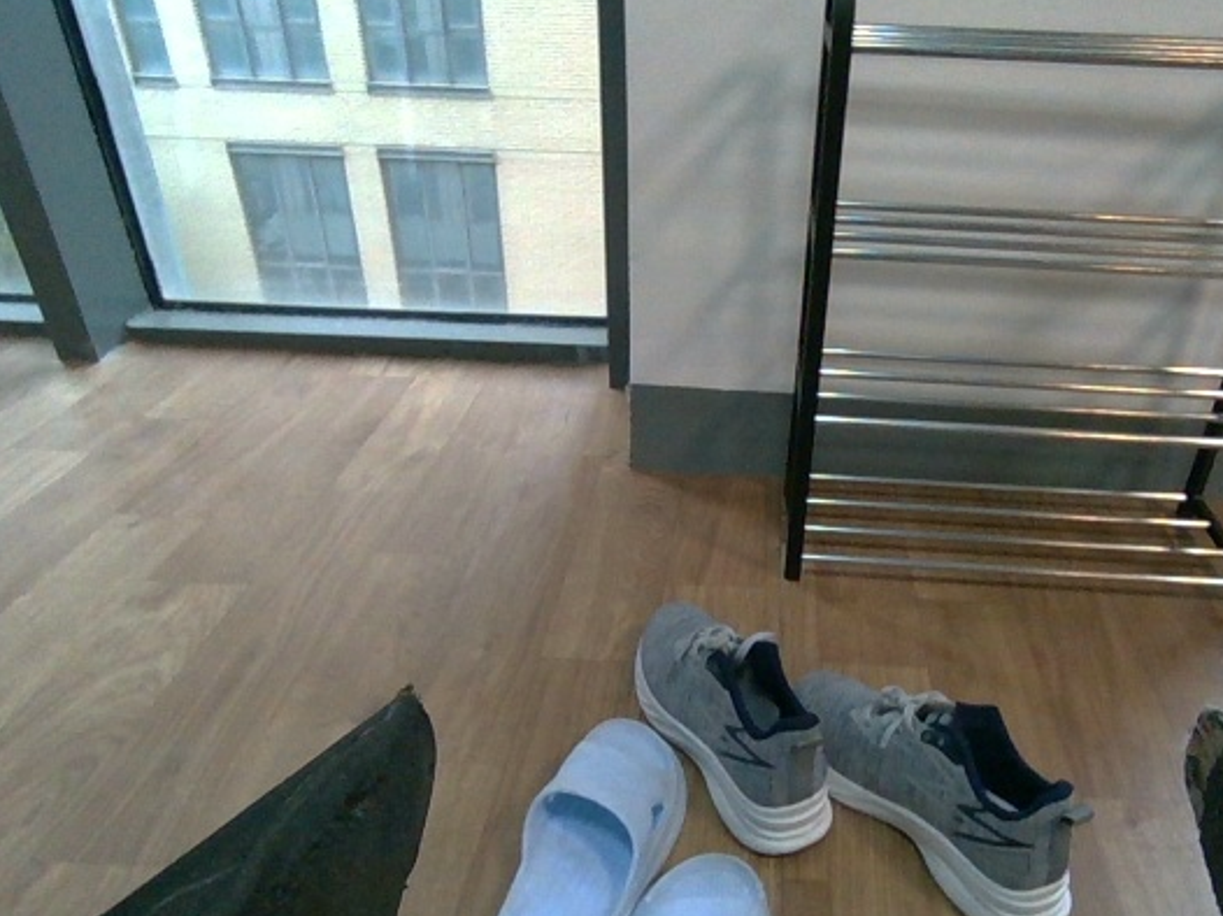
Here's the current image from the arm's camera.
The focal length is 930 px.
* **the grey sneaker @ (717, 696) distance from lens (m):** 0.733
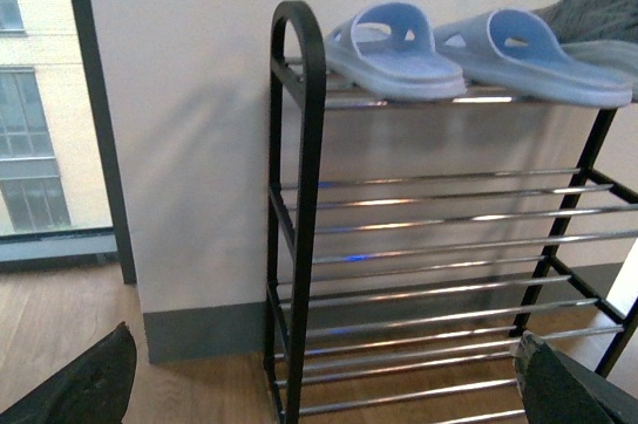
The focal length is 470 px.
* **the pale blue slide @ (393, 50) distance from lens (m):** 0.436
